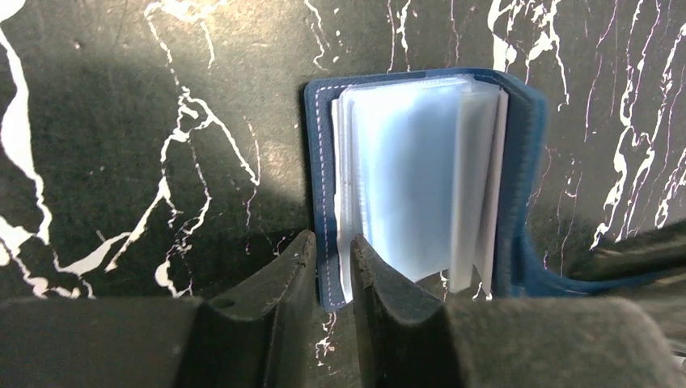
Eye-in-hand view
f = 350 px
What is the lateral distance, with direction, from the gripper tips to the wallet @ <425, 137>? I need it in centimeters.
4 centimeters to the right.
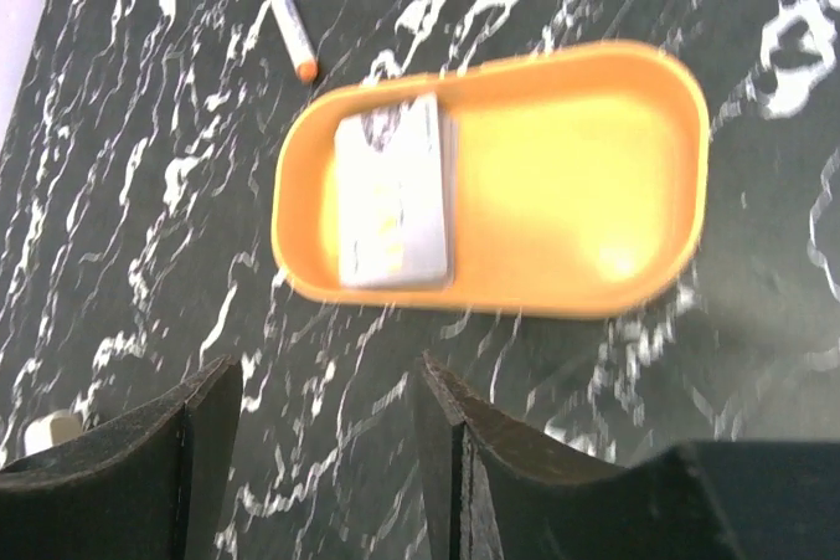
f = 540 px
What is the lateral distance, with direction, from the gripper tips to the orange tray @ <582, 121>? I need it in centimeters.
11 centimeters to the right.
